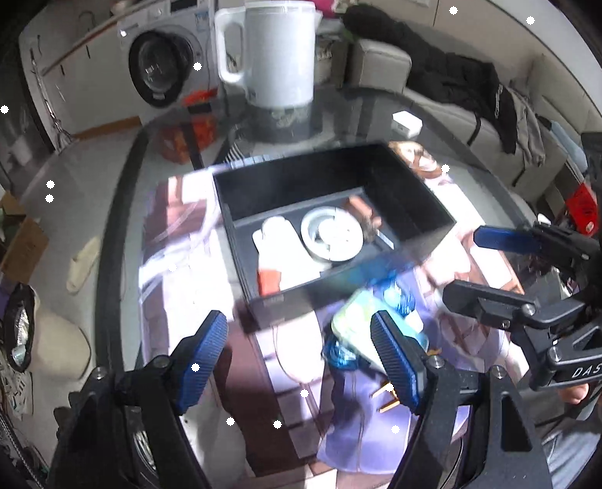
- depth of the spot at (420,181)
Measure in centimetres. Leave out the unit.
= 19.1
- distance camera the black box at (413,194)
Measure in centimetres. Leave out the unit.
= 20.6
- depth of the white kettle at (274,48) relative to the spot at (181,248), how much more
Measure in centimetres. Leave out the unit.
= 8.5
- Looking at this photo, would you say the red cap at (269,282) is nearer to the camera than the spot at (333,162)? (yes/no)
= Yes
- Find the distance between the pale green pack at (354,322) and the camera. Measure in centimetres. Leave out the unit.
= 16.2
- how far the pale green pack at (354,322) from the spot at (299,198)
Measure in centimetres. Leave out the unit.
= 14.1
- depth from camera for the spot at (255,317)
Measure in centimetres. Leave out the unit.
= 14.9
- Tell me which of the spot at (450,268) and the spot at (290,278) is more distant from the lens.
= spot at (450,268)
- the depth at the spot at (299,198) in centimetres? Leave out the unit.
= 24.8
